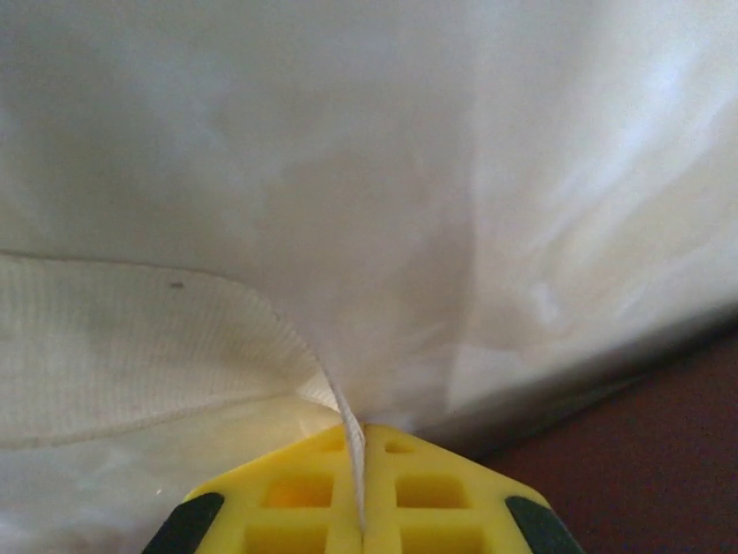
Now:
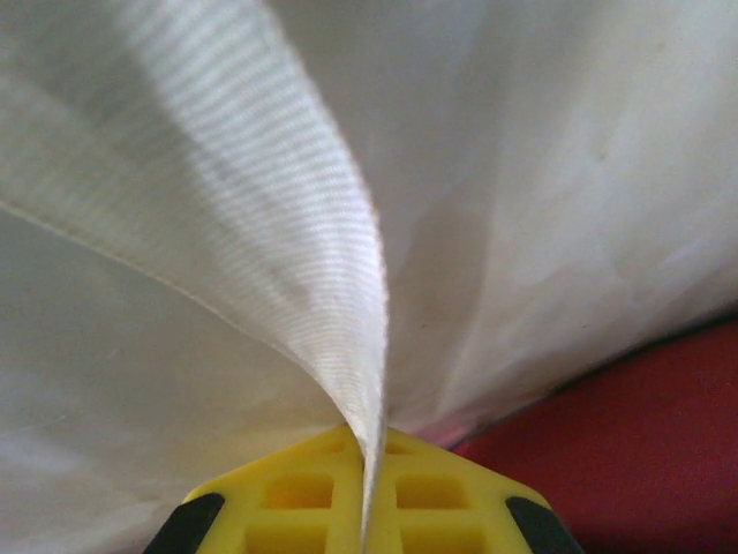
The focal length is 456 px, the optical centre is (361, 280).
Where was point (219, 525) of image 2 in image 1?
on the gripper
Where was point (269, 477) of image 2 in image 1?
on the gripper
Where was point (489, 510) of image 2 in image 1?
on the gripper
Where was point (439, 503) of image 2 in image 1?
on the gripper
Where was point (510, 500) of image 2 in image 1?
on the gripper
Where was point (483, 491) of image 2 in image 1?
on the gripper
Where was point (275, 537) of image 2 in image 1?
on the gripper
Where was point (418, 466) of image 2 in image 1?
on the gripper
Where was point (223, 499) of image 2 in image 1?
on the gripper
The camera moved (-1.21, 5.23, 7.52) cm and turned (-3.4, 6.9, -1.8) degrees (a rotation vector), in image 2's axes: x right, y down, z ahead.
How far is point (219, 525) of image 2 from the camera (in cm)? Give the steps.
In image 1: it moves with the camera, so can't triangulate
Estimated depth ~ 5.7 cm
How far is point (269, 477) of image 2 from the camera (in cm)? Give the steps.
In image 1: it moves with the camera, so can't triangulate
Estimated depth ~ 7.0 cm
